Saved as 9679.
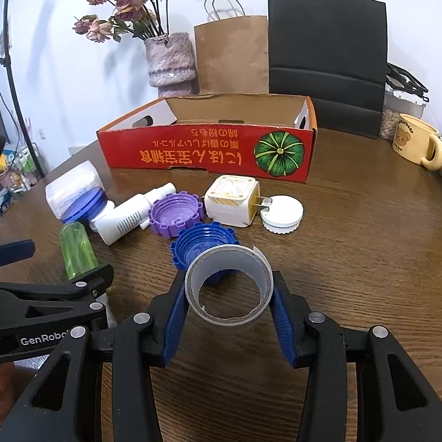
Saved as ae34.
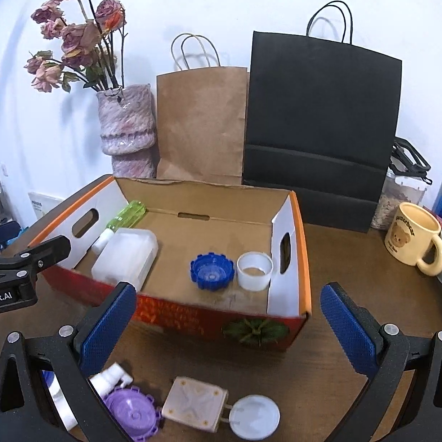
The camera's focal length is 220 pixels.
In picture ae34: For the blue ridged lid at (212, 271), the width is 0.052 m.
